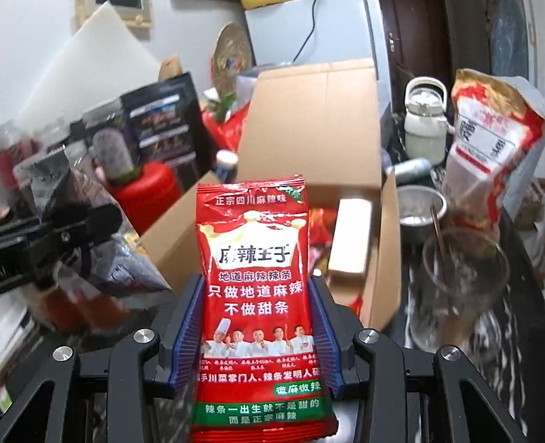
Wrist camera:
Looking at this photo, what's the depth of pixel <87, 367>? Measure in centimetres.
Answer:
Approximately 6.3 cm.
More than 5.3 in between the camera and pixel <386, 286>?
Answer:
Yes
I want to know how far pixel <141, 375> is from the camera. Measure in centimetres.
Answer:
The depth is 6.1 cm.
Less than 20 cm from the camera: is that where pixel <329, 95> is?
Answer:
No
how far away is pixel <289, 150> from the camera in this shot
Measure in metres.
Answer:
0.422 m or so.
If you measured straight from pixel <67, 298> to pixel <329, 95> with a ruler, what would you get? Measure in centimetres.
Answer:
That's roughly 51.0 cm.
